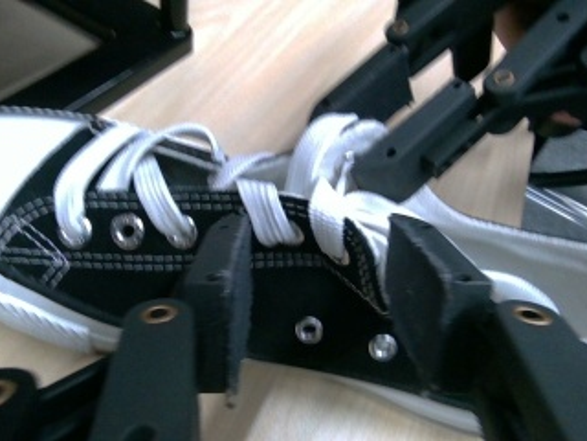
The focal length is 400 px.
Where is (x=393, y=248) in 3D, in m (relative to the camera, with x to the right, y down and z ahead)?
(0.024, 0.007, 0.096)

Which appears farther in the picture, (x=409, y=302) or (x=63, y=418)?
(x=409, y=302)

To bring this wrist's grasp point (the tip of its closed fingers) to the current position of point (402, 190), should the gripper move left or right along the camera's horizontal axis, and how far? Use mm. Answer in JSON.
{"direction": "right", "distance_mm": 27}

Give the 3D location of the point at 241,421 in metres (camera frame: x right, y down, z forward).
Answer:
(-0.019, 0.073, 0.144)

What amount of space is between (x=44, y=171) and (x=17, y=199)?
0.041 feet

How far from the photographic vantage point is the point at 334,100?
137mm

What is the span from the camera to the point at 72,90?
0.200 meters

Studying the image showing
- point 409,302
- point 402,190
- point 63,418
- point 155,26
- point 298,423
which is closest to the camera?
point 63,418

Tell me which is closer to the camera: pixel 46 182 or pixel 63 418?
pixel 63 418

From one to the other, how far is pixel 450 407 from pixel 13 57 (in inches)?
10.88

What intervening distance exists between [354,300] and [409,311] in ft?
0.150

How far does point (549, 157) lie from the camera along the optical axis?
135.4 centimetres

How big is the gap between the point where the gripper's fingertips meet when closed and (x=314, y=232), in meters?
0.012

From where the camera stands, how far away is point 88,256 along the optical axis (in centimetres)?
13.0

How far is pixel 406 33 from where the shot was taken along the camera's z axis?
137 millimetres

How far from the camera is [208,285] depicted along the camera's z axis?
0.071m

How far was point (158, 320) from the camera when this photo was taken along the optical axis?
65mm

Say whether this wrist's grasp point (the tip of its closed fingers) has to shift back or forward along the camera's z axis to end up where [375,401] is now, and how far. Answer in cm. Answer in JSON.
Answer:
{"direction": "forward", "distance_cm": 4.6}

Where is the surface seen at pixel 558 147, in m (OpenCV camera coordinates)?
(0.919, -0.251, 1.393)

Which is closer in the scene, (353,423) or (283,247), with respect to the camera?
(283,247)

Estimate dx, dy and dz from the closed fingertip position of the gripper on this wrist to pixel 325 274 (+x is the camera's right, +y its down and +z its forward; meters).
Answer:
(0.003, 0.010, 0.018)

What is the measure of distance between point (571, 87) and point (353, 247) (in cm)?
7.3

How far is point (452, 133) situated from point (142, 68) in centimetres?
17.9

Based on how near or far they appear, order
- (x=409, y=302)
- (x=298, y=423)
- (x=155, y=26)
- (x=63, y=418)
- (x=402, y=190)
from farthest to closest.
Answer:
(x=155, y=26) → (x=298, y=423) → (x=402, y=190) → (x=409, y=302) → (x=63, y=418)

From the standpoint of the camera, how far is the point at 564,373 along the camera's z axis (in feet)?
0.182

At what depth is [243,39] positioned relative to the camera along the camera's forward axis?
0.278 m

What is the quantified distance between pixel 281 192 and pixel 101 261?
0.211ft
